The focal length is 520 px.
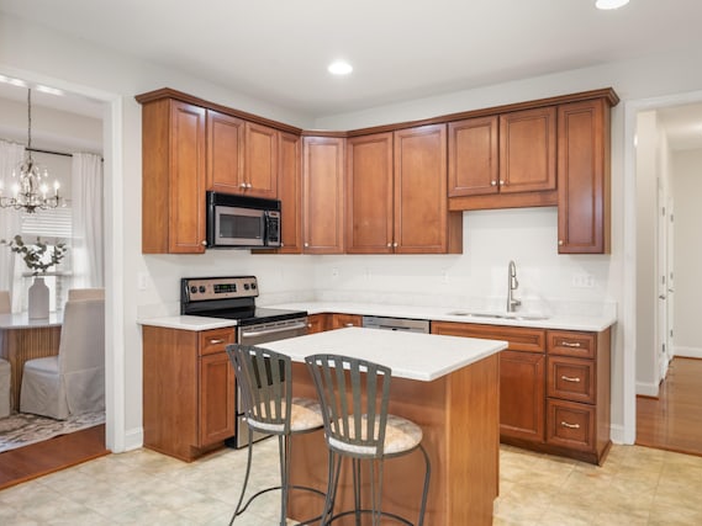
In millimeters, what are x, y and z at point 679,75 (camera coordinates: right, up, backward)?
(2241, 1281, -3538)

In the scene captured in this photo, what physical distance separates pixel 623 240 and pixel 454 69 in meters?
1.75

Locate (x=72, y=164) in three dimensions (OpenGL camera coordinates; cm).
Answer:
(-329, 117, -615)

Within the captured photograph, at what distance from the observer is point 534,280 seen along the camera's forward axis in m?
4.05

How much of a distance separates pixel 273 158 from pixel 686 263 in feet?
18.0

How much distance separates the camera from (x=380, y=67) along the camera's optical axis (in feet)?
12.7

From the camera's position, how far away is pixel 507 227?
164 inches

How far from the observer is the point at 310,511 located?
8.31 feet

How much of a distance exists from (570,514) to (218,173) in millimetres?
3107

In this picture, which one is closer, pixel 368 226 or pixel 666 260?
pixel 368 226

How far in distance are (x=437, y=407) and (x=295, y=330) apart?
2079 mm

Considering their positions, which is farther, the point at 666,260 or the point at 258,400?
the point at 666,260

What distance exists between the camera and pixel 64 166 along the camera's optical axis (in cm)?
611

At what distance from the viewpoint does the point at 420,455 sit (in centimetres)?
217

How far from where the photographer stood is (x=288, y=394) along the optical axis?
83.7 inches

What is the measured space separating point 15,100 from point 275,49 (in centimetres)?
303

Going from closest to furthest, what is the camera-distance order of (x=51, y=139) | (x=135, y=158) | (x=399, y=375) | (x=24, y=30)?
1. (x=399, y=375)
2. (x=24, y=30)
3. (x=135, y=158)
4. (x=51, y=139)

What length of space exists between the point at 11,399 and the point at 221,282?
2042 millimetres

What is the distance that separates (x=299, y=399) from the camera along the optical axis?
2452mm

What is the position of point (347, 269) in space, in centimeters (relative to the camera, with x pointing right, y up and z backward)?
(-4, -6, -514)

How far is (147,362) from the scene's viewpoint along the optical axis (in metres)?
3.61

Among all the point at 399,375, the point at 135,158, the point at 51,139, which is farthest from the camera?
the point at 51,139

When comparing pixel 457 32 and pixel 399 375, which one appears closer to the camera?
pixel 399 375
